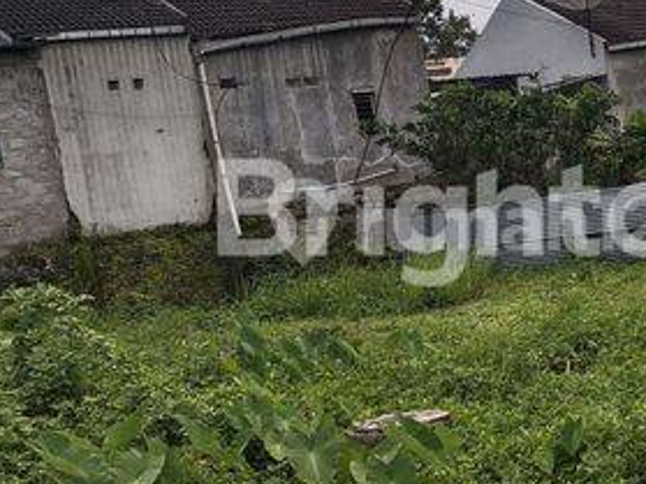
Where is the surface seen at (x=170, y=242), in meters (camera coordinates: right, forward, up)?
(-2.49, 21.00, 0.00)

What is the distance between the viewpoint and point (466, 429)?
9205mm

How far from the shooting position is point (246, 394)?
30.9 feet

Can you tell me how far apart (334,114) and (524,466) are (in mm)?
15135

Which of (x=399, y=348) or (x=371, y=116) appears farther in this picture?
(x=371, y=116)

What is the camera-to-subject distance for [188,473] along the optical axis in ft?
26.0

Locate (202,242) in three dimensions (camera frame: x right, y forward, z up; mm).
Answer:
(-1979, 21188, 4)

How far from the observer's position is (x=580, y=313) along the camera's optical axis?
12241 millimetres

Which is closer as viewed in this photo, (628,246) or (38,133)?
(628,246)

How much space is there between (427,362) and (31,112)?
11.2 meters

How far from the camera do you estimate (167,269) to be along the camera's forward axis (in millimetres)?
20679

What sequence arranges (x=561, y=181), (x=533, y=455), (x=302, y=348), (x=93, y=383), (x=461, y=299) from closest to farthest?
(x=533, y=455), (x=93, y=383), (x=302, y=348), (x=461, y=299), (x=561, y=181)

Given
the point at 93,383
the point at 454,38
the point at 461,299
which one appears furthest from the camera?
the point at 454,38

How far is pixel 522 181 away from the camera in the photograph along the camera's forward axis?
2048 centimetres

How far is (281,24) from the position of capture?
2258 cm

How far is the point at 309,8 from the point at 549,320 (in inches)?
505

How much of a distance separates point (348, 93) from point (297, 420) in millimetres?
14869

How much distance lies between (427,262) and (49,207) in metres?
6.28

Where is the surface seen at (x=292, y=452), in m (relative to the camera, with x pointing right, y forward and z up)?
(-0.19, 8.27, -1.38)

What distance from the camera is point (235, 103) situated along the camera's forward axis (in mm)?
22033

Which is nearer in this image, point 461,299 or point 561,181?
point 461,299

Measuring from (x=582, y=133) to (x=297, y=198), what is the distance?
5.21m

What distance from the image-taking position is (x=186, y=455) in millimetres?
8387
